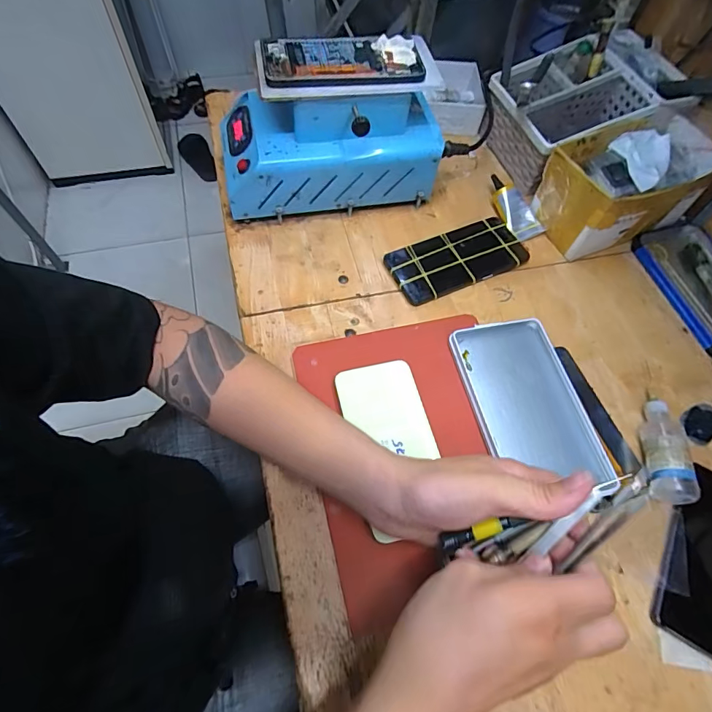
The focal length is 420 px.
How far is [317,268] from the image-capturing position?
0.489 m

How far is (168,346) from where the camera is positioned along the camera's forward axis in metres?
0.342

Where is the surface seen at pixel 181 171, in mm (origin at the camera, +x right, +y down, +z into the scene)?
(-692, -730, 1682)

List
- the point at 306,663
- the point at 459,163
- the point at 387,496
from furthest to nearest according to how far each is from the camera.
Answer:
1. the point at 459,163
2. the point at 306,663
3. the point at 387,496

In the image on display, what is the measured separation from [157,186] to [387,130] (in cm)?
150.1

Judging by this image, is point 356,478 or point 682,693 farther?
point 682,693

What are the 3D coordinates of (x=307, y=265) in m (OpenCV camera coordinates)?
(-0.056, -0.104, 0.490)

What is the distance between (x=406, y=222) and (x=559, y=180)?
0.584 feet

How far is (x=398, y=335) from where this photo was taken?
0.445m

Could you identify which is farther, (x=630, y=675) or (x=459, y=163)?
(x=459, y=163)

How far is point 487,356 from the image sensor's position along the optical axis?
432 mm

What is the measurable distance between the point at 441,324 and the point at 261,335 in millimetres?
191

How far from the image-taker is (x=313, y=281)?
0.480m

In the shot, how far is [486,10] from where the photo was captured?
1.198 metres

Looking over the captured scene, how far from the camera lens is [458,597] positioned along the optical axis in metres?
0.233

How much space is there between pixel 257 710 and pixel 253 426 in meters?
0.250

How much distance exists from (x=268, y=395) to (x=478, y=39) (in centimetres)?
146.9

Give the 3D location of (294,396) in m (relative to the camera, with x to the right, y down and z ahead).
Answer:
(-0.048, 0.031, 0.329)

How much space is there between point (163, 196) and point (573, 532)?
180.1 centimetres

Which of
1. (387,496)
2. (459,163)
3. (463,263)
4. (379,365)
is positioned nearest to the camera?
(387,496)

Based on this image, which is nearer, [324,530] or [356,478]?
[356,478]

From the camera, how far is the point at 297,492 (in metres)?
0.370

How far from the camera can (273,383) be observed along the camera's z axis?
1.102 feet
